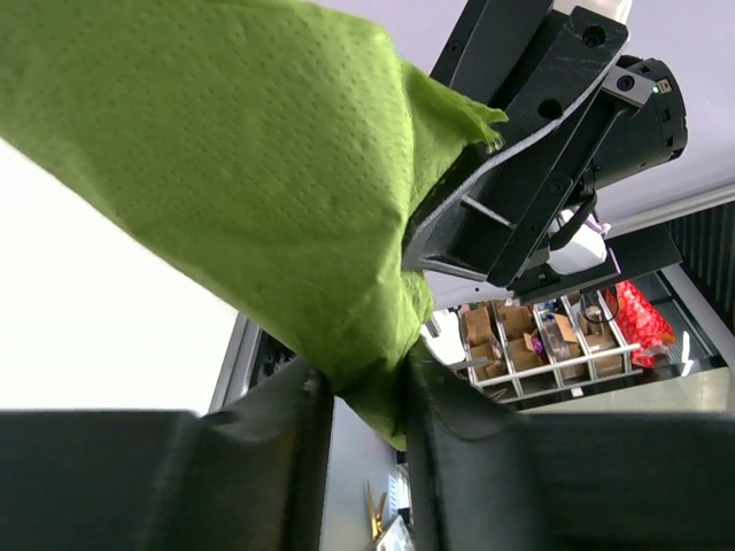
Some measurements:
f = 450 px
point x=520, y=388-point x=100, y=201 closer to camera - point x=100, y=201
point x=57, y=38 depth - 74 millimeters
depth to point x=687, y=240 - 3699 millimeters
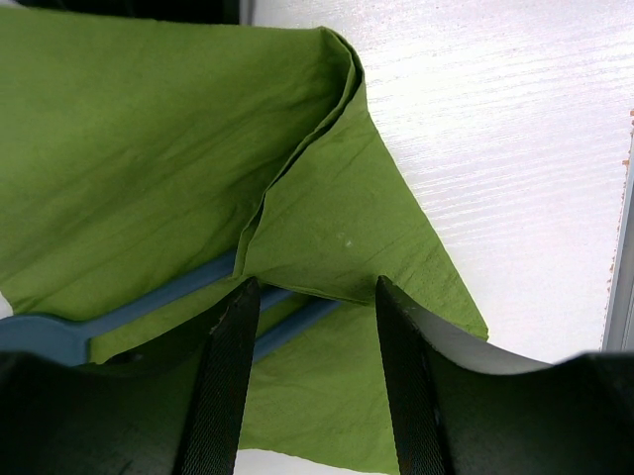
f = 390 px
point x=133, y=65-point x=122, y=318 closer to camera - point x=133, y=65
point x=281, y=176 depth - 138 millimeters
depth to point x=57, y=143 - 129 millimeters
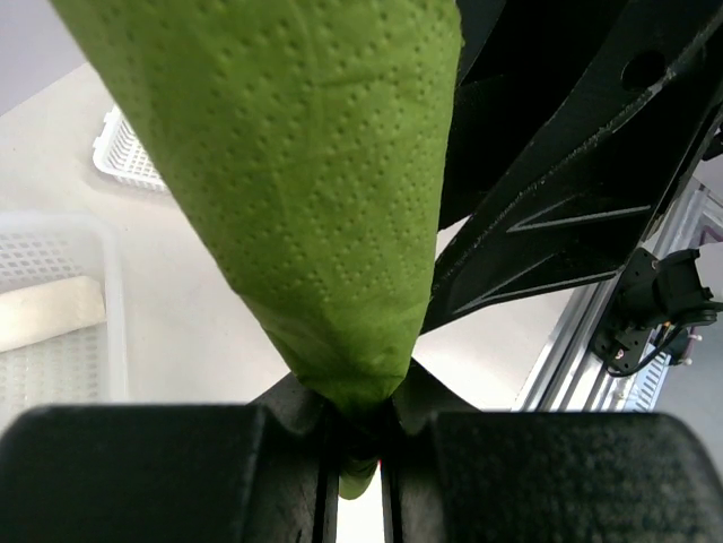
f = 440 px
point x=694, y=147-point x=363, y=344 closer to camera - point x=363, y=344
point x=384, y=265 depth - 67 millimeters
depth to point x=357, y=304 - 70 millimeters
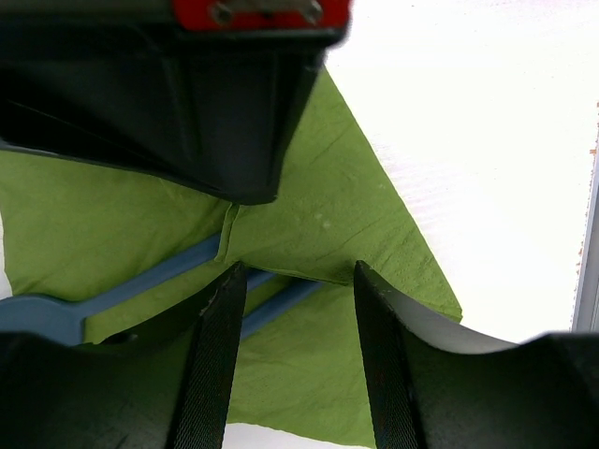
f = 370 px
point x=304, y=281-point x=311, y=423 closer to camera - point x=304, y=281
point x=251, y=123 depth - 86 millimeters
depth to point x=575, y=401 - 33 millimeters
